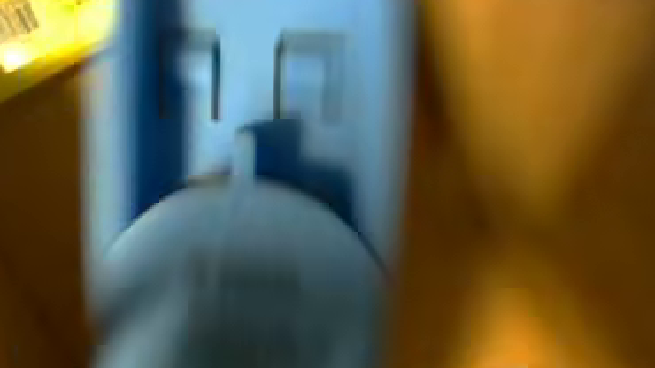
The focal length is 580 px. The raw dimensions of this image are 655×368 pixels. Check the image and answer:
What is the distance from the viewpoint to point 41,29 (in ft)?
0.461

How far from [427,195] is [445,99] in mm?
27

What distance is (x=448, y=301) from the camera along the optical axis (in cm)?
17.5

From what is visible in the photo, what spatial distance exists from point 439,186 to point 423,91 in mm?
27

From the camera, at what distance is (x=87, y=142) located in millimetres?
153

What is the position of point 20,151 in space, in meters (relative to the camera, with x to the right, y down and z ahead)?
(-0.086, -0.009, 0.150)

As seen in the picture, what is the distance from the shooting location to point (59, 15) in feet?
0.461

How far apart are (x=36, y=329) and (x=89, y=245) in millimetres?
30

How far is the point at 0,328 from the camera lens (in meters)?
0.142

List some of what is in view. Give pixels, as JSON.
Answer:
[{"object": "blue packet", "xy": [245, 122]}]

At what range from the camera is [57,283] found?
15.9 cm

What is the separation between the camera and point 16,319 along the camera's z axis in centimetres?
15.0

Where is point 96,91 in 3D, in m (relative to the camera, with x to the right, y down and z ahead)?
(-0.063, -0.025, 0.150)

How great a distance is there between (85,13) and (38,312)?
0.289ft

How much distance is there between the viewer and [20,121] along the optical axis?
0.149 m
